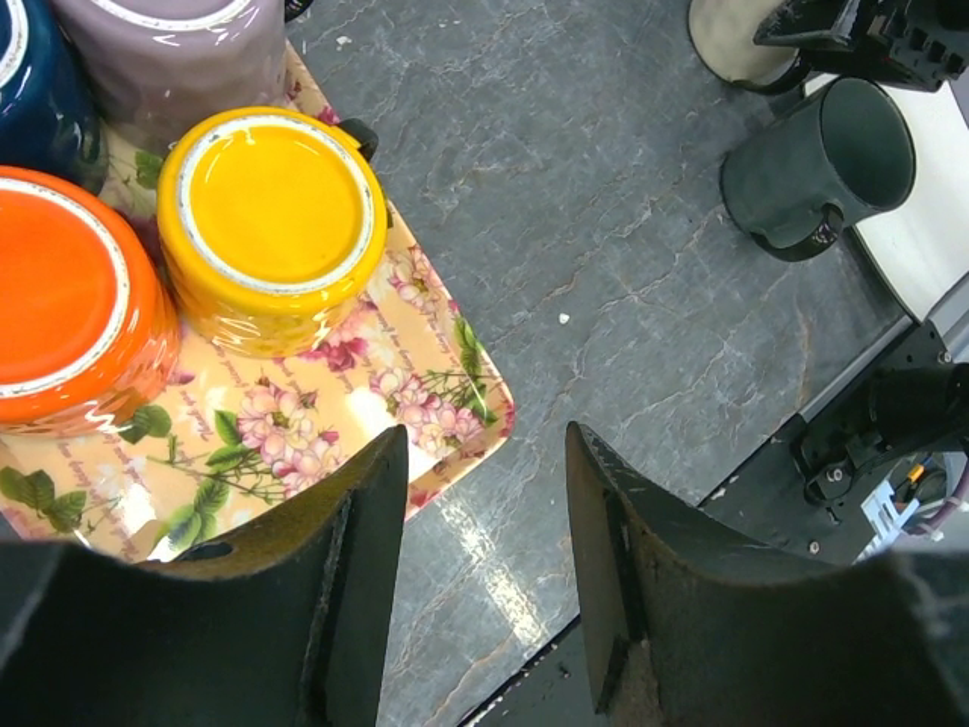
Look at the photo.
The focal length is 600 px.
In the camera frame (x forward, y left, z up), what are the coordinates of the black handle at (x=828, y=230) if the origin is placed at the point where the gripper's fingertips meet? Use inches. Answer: 8.2, -8.1, 4.0
